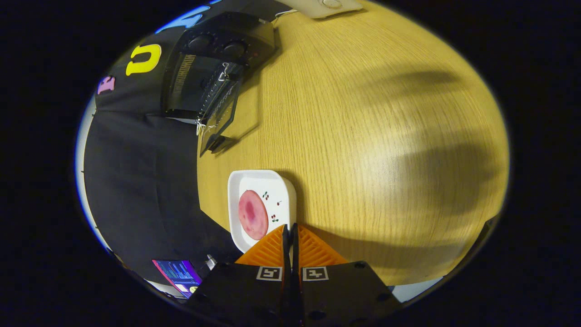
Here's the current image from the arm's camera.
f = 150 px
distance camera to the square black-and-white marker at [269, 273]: 6.0 cm
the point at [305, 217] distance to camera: 15.2 cm
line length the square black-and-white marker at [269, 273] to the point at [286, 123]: 17.0 cm
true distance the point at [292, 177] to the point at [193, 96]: 43.2 cm
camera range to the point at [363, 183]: 10.9 cm
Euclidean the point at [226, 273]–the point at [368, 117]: 15.6 cm
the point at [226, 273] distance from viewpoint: 5.4 cm
